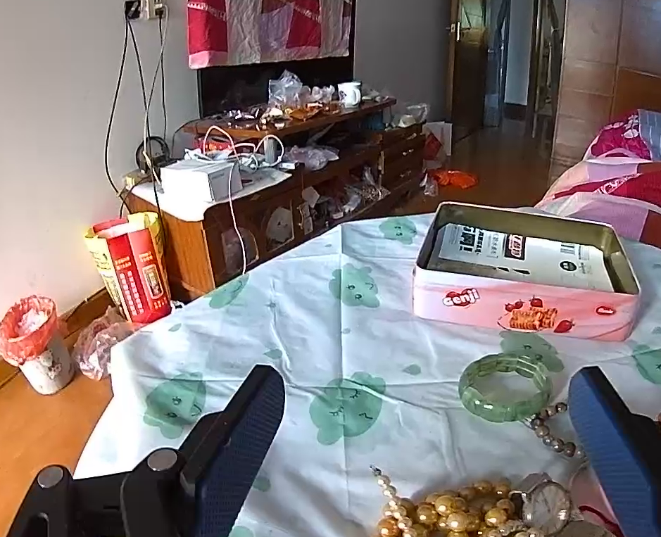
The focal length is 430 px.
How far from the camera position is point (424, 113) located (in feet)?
6.512

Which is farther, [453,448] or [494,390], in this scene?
[494,390]

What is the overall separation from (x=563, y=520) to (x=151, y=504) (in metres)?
0.211

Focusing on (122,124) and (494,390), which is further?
(122,124)

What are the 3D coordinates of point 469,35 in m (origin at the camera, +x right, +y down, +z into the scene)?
(1.058, -1.925, 3.061)

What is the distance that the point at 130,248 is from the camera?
4.157ft

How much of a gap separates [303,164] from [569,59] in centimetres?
232.9

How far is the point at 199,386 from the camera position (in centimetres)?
29.5

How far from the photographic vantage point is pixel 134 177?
1.389m

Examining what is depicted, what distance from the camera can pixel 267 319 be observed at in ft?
1.197

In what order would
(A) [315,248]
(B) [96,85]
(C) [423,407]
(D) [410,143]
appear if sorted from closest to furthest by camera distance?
(C) [423,407]
(A) [315,248]
(B) [96,85]
(D) [410,143]

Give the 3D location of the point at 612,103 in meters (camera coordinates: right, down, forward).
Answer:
(1.933, -1.187, 2.421)

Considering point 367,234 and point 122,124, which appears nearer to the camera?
point 367,234

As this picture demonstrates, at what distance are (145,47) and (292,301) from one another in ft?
4.425

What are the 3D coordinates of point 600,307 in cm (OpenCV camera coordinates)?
(21.5, 3.4, 29.9)

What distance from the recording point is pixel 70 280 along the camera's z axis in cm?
131.5

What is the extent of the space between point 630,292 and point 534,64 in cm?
420.0

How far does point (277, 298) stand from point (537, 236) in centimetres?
28.9

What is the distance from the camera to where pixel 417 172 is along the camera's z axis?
2.240 metres

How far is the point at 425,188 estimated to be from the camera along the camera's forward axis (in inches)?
91.44

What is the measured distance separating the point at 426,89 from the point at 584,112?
118.7 centimetres

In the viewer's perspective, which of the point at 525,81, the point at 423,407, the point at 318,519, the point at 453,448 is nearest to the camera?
the point at 318,519

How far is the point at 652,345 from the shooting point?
0.956ft
